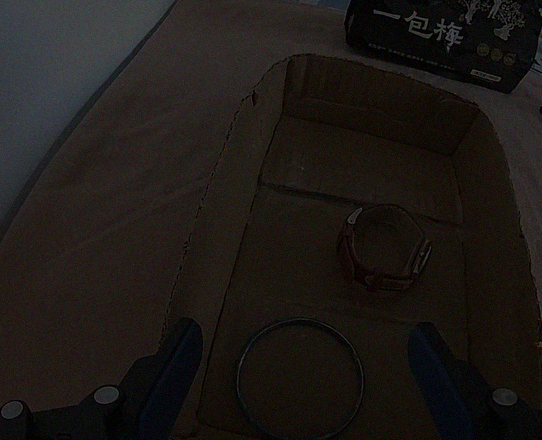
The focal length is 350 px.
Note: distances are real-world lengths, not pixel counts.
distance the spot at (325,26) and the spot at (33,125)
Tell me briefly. 35.0cm or so.
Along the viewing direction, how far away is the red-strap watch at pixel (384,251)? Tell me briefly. Estimated at 21.9cm.
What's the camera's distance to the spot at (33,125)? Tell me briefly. Estimated at 24.8cm.
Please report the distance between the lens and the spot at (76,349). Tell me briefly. 17.7cm from the camera.
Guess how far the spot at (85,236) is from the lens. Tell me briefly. Estimated at 21.9cm.
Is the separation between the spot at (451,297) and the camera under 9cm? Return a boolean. False
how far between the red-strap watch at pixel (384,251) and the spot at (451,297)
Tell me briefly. It's about 5.5cm.
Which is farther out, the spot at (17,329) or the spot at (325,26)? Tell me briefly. The spot at (325,26) is further.
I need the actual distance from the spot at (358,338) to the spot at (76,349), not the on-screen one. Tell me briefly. I'd say 16.8cm.
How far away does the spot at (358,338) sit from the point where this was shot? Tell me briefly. Somewhere near 18.7cm.
